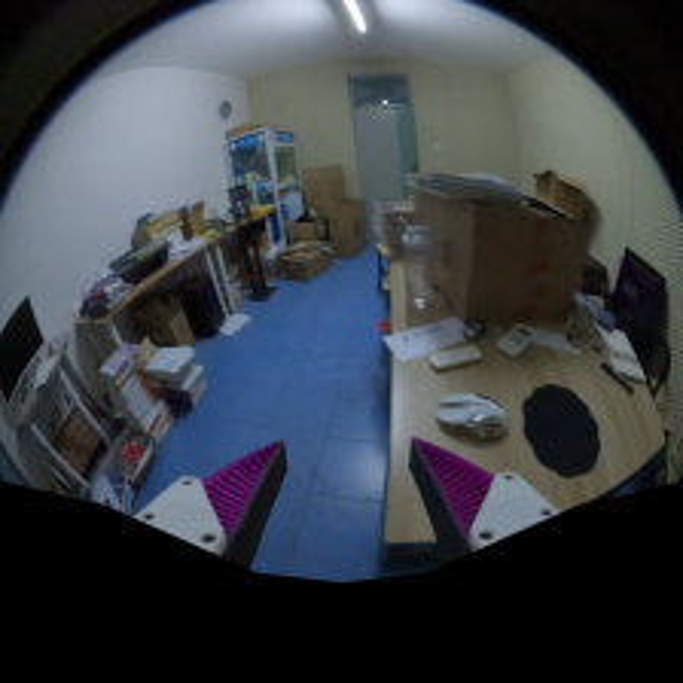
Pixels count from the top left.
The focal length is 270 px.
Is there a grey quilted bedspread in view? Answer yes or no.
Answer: no
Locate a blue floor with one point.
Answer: (291, 367)
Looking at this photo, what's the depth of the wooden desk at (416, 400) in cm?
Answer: 46
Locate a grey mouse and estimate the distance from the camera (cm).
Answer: (468, 416), 38 centimeters
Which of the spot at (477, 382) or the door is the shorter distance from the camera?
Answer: spot at (477, 382)
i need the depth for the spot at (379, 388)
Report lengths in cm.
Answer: 147
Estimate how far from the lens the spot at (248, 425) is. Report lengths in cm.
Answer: 133
